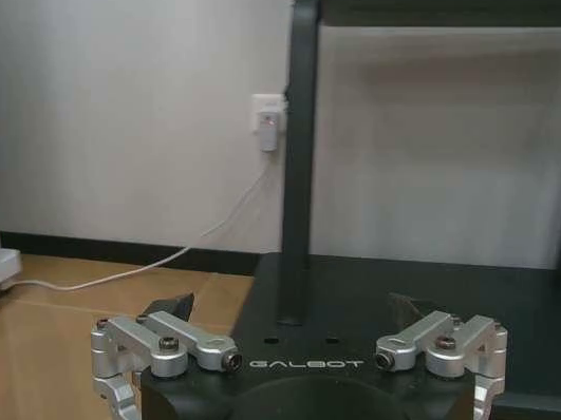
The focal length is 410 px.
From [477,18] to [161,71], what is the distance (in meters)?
0.64

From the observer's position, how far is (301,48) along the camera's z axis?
61.0 centimetres

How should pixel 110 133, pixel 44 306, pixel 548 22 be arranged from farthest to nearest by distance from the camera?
1. pixel 110 133
2. pixel 44 306
3. pixel 548 22

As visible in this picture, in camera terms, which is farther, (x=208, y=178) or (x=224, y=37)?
(x=208, y=178)

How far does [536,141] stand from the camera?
0.84 metres

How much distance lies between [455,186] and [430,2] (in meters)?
0.42

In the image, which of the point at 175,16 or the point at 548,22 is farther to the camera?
the point at 175,16

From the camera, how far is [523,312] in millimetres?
698

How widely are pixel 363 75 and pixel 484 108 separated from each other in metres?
0.25

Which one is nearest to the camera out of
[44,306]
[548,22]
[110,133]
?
[548,22]

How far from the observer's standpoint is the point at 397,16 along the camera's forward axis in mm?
673

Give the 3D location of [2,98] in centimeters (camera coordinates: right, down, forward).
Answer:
(-68.5, -27.5, 99.3)

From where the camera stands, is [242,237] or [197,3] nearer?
[197,3]

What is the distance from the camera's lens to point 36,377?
64.2 cm

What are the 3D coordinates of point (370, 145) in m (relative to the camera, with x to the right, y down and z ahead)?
(0.192, -0.139, 0.888)

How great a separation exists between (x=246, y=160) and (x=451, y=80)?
45.9cm

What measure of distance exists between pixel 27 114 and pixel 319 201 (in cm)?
74.4

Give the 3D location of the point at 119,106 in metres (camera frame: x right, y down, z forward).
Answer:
(-0.375, -0.243, 0.952)

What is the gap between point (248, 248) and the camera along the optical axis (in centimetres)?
99.8

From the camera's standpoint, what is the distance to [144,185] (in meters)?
1.00

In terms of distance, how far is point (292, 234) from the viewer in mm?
636

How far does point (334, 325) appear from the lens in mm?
647

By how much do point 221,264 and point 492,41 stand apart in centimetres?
75.3
